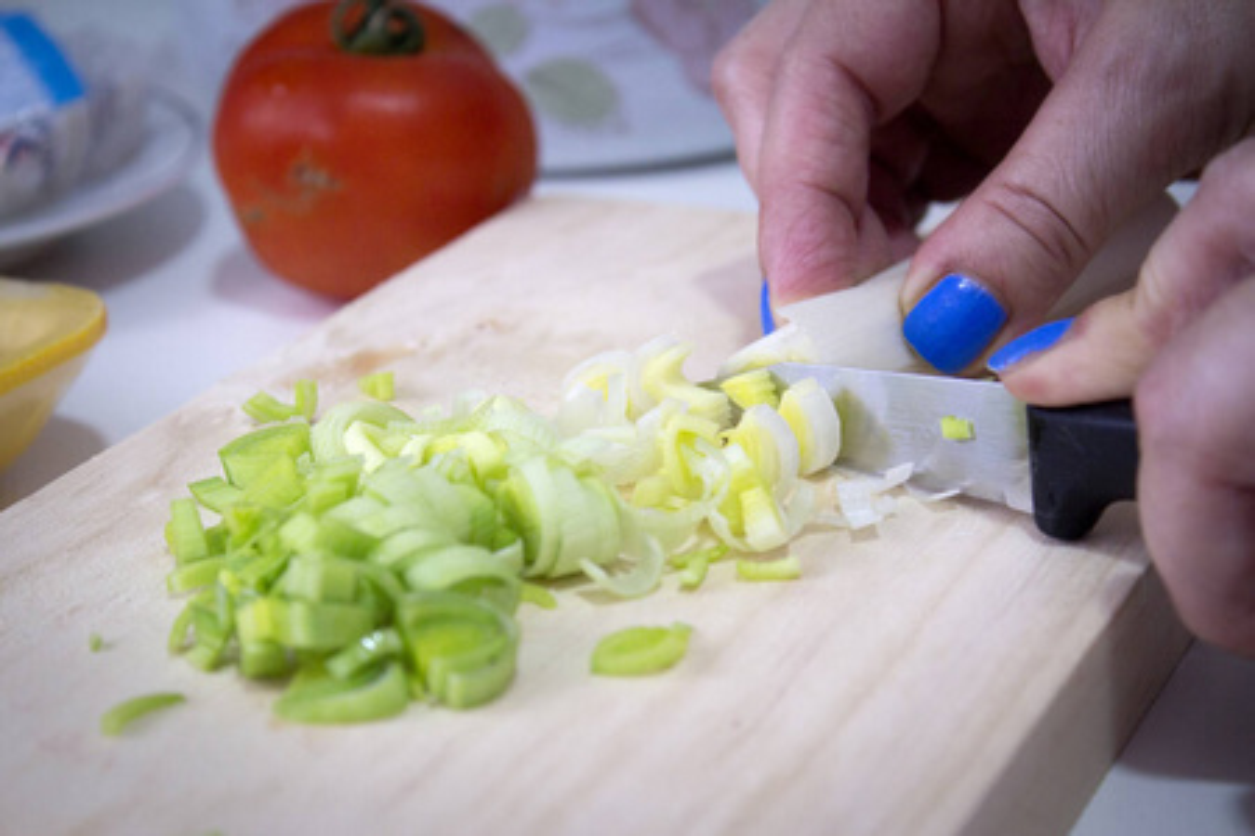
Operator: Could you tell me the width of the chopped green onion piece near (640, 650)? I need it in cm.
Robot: 0.9 centimetres
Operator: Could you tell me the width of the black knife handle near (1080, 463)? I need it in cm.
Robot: 2.1 centimetres
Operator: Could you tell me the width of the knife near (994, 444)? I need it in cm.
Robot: 2.2 centimetres
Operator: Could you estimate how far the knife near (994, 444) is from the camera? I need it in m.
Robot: 0.431 metres
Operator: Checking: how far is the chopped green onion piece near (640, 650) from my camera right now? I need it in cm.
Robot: 39.9 centimetres
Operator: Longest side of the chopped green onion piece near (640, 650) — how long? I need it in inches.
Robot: 0.7 inches
